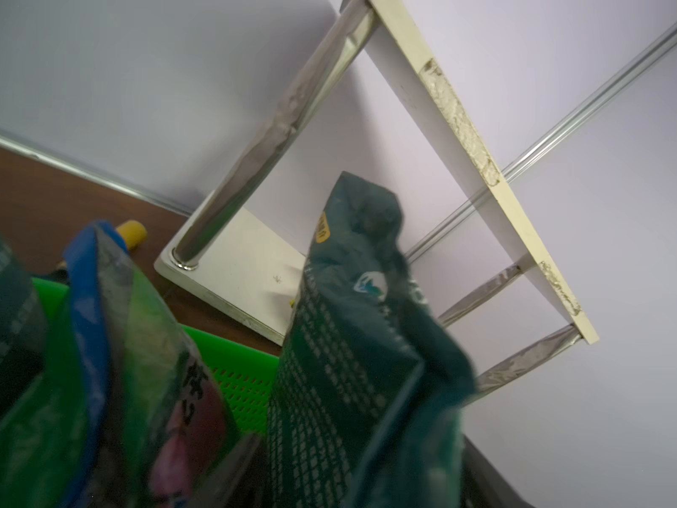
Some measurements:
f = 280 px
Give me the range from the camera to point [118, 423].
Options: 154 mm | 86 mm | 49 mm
86 mm
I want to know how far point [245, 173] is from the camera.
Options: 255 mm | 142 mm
255 mm
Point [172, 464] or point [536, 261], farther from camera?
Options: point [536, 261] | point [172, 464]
point [536, 261]
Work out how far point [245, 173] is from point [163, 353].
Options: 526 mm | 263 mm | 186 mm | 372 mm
186 mm
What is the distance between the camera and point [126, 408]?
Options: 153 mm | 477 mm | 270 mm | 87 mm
87 mm
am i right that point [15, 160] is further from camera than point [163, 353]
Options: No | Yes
Yes
